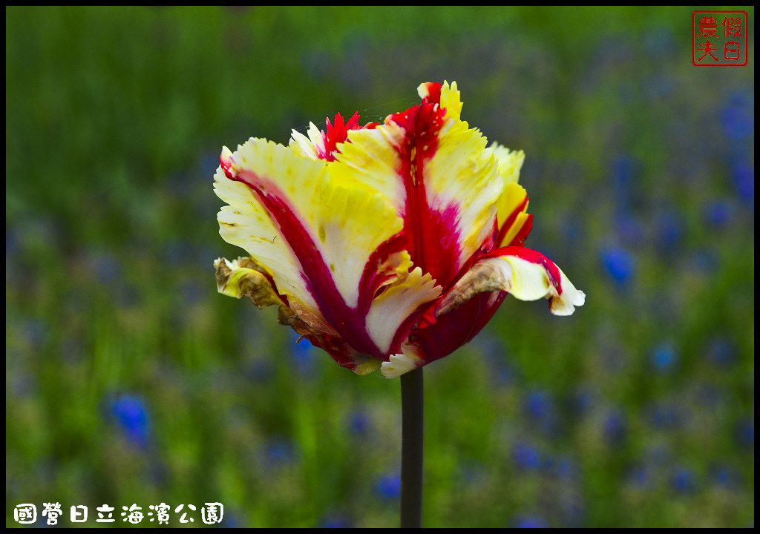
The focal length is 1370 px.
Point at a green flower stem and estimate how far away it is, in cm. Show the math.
Position in the image: (413, 449)
Endpoints: (411, 526), (414, 370)
Span in pixels = √((414 − 411)² + (526 − 370)²) = 156 px
Actual span ≈ 4.1 cm
Distance from the camera = focal length × actual span / span in pixels = 1370 × 4.1 / 156 = 36.0 cm
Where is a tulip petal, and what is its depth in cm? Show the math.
Position in the image: (322, 242)
Endpoints: (225, 151), (403, 320)
Span in pixels = √((403 − 225)² + (320 − 151)²) = 245 px
Actual span ≈ 6.5 cm
Distance from the camera = focal length × actual span / span in pixels = 1370 × 6.5 / 245 = 36.3 cm
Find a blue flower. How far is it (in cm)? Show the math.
Position in the image: (132, 418)
Endpoints: (122, 395), (145, 447)
Span in pixels = √((145 − 122)² + (447 − 395)²) = 57 px
Actual span ≈ 2.7 cm
Distance from the camera = focal length × actual span / span in pixels = 1370 × 2.7 / 57 = 64.9 cm
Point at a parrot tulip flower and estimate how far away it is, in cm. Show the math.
Position in the image: (384, 234)
Endpoints: (220, 219), (582, 292)
Span in pixels = √((582 − 220)² + (292 − 219)²) = 369 px
Actual span ≈ 9.8 cm
Distance from the camera = focal length × actual span / span in pixels = 1370 × 9.8 / 369 = 36.4 cm
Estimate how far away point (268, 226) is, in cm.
37.1
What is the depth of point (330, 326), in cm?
37.5
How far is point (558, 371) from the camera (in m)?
0.768
